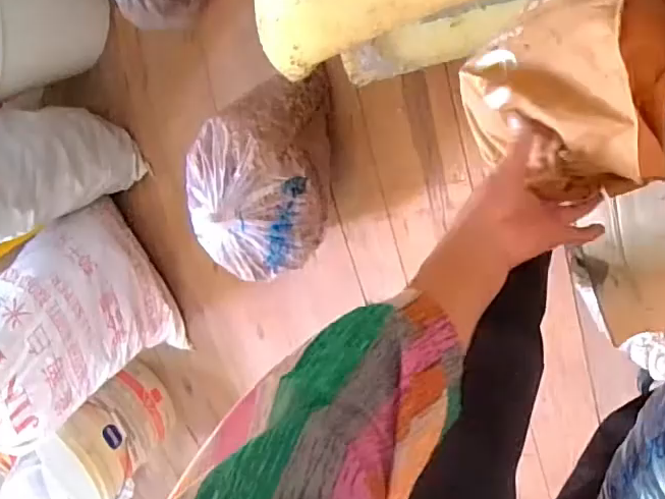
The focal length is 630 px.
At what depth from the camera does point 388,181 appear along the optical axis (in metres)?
1.103

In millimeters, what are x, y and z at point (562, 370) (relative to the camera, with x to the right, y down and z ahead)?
(419, 223, 1078)

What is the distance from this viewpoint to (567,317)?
3.358ft

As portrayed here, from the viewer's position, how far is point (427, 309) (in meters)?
0.411

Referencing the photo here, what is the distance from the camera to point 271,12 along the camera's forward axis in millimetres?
650

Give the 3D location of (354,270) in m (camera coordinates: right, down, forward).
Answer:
(0.044, 0.040, 1.220)

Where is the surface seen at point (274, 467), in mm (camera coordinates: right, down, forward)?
(-32, 98, 283)

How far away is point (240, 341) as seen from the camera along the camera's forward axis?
150.2 centimetres

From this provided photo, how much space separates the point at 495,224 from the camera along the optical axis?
0.472m

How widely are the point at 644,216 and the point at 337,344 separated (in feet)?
1.278

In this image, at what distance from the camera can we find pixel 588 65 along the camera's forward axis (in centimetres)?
44.5

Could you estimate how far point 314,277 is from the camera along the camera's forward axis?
1304mm

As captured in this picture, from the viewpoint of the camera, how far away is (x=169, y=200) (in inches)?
57.70
